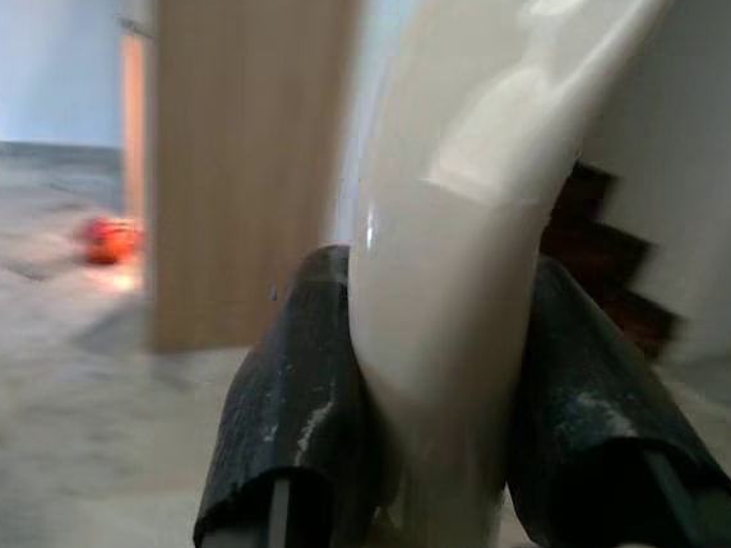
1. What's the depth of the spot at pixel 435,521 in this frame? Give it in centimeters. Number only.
6.7
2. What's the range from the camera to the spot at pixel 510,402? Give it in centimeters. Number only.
6.2
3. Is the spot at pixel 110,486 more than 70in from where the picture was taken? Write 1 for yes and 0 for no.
0
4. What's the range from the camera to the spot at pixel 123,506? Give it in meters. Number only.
0.929
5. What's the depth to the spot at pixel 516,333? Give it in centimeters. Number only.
5.7
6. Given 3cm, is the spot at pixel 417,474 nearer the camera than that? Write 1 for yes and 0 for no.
0
